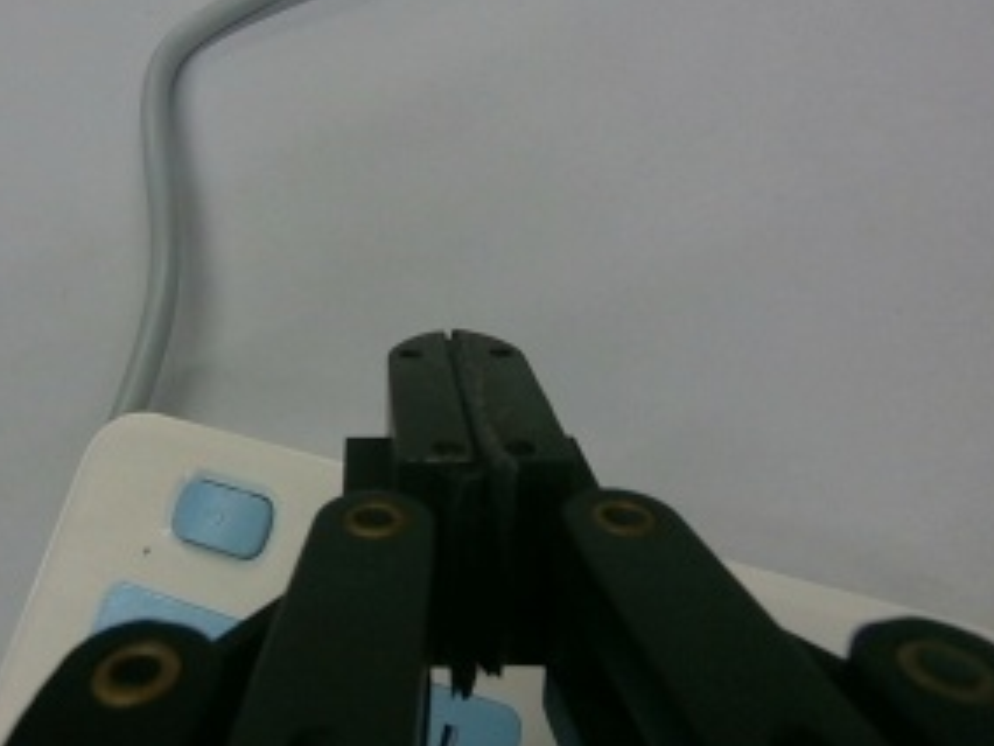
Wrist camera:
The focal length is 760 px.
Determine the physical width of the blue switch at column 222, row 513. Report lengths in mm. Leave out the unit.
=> 11
